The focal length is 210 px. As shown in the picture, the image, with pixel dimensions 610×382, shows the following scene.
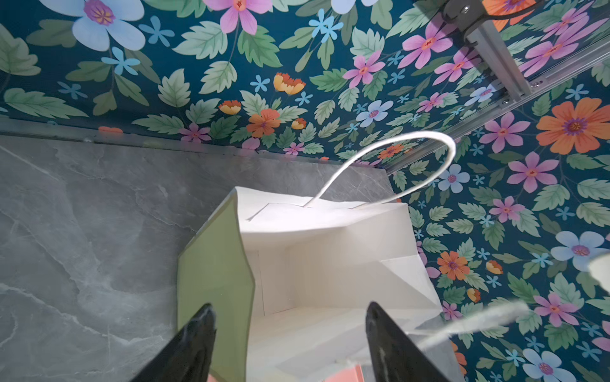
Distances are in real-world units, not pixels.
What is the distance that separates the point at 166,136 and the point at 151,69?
0.14 m

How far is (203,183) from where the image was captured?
40.6 cm

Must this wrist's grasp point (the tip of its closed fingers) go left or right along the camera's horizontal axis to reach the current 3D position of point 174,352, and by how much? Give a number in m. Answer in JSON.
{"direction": "left", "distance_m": 0.034}

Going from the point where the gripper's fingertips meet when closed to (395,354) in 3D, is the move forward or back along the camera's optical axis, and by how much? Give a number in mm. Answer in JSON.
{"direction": "back", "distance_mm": 24}

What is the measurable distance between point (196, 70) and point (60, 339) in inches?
14.10

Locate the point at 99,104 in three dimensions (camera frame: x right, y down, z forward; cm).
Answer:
(-29.0, -12.5, 31.9)

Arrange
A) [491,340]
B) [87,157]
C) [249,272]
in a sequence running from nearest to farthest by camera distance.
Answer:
[249,272], [87,157], [491,340]

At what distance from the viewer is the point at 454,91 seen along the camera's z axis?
510 mm

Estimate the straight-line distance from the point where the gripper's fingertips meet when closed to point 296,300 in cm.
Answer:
34.5

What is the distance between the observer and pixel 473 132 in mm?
653

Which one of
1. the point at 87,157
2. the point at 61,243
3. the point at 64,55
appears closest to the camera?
the point at 64,55

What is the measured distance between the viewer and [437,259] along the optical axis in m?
0.74

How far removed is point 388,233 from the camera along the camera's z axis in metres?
0.26

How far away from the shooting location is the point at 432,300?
0.23 metres

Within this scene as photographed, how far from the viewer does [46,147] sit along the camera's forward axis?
0.982 ft

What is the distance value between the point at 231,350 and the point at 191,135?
0.39 metres

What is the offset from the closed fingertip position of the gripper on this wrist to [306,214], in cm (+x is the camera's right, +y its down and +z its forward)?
(1.6, -3.0, 13.6)

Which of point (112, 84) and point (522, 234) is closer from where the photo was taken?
point (112, 84)

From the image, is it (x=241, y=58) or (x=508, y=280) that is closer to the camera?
(x=241, y=58)

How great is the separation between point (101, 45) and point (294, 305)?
0.46 m

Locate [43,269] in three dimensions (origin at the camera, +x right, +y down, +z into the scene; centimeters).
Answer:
(-30.3, 8.7, 25.8)

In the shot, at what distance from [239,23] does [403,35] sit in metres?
0.26

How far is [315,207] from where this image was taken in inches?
8.37

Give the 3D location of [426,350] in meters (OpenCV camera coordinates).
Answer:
(0.371, 0.405, 0.584)

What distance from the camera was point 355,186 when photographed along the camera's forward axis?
0.67 m

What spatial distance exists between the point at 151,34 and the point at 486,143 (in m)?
0.83

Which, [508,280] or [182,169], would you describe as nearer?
[182,169]
